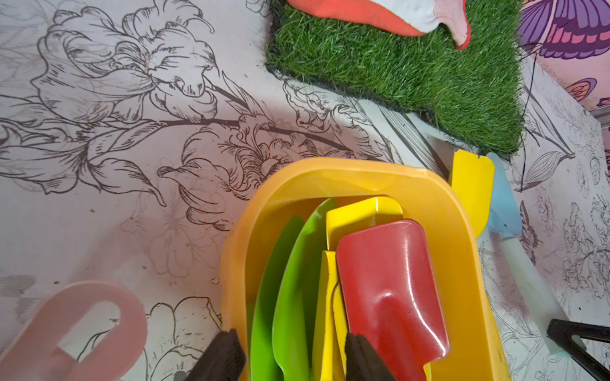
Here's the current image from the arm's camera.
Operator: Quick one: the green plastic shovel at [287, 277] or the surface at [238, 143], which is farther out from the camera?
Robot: the surface at [238, 143]
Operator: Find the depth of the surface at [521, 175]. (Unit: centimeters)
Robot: 37.0 centimeters
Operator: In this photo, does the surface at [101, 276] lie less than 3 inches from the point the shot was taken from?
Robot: no
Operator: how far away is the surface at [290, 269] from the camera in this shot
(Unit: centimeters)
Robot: 12.1 centimeters
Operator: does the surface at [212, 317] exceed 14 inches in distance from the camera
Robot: no
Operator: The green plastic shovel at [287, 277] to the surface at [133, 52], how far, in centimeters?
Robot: 14.7 centimeters
